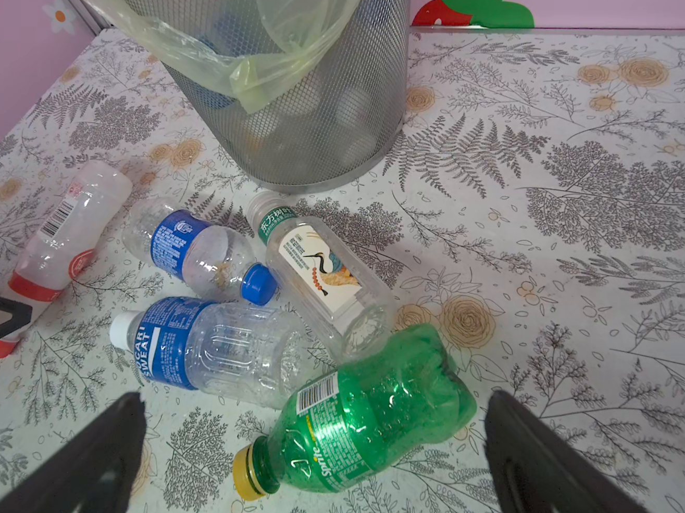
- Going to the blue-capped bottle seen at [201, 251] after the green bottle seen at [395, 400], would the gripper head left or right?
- Left.
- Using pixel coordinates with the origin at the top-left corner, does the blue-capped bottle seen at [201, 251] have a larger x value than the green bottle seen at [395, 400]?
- No.
